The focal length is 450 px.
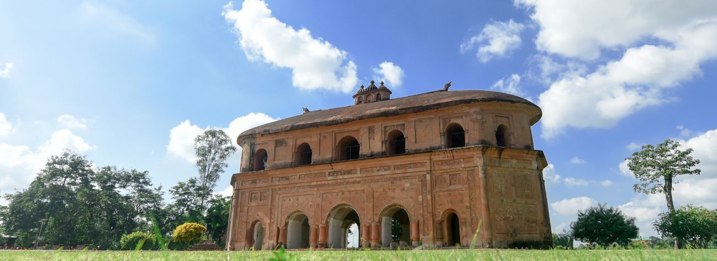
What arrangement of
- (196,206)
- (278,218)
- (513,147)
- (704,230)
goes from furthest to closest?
1. (196,206)
2. (704,230)
3. (278,218)
4. (513,147)

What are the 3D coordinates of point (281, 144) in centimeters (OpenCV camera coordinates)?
(-424, 80, 2500)

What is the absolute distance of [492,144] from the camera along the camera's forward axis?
65.3ft

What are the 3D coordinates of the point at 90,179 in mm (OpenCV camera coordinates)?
(-25618, 4659, 44088)

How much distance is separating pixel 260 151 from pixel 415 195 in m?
10.1

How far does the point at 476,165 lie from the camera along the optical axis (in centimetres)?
1903

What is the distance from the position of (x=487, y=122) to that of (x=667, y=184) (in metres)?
23.0

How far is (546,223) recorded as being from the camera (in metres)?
19.3

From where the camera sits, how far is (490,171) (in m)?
19.0

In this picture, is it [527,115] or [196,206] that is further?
[196,206]

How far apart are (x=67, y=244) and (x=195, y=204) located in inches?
476

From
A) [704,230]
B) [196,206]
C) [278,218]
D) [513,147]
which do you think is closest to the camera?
[513,147]

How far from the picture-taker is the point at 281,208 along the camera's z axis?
23.5 meters

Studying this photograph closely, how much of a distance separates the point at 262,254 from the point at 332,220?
16.0 metres

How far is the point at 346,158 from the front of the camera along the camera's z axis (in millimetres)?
24200

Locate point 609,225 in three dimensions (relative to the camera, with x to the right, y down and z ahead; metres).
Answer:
(16.29, 6.22, 28.60)

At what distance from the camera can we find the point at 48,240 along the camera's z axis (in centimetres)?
4043

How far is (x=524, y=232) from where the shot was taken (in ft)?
60.7

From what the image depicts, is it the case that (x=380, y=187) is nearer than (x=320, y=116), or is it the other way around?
(x=380, y=187)

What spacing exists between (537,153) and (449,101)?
4.56 meters

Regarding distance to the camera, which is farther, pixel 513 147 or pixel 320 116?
pixel 320 116

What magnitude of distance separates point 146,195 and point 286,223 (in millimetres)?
24781

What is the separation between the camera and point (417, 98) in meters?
24.3
